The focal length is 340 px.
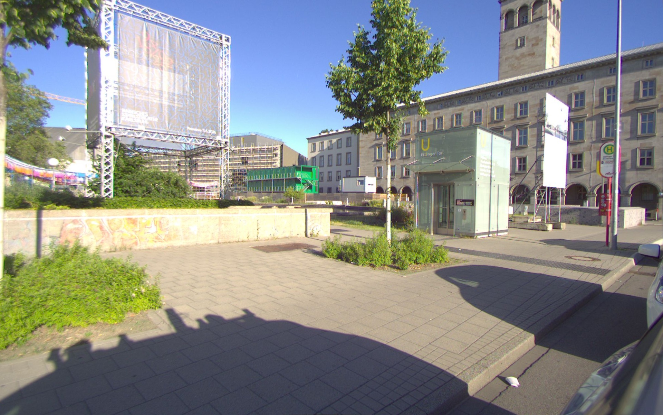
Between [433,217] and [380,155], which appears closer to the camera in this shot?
[433,217]

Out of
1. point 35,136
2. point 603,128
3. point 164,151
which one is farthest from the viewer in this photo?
point 35,136

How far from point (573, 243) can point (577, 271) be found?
5906 millimetres

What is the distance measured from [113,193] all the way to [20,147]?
195 ft

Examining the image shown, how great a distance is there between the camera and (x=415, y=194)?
15233 mm

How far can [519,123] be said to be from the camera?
53281mm

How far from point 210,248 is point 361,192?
53.6 metres

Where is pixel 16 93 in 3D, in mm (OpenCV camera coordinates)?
(-3399, -1162, 3752)

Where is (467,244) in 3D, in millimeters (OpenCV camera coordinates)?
(4467, 1247, 10947)

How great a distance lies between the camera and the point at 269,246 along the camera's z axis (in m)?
9.05

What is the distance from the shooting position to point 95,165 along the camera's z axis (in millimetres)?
14955

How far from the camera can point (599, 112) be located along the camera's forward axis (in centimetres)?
4600

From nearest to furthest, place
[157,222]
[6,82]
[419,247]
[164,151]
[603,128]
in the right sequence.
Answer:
[6,82] < [419,247] < [157,222] < [164,151] < [603,128]

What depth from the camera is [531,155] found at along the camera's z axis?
171ft

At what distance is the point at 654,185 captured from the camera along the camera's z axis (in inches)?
1764

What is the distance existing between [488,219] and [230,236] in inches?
403

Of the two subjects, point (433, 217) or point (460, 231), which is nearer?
point (460, 231)

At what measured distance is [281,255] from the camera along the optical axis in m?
7.75

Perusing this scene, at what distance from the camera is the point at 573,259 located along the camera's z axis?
337 inches

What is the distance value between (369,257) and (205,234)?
4.59 metres

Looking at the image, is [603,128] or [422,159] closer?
[422,159]

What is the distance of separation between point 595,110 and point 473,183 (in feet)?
152

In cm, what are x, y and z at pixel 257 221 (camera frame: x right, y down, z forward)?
(-209, 50, 1026)
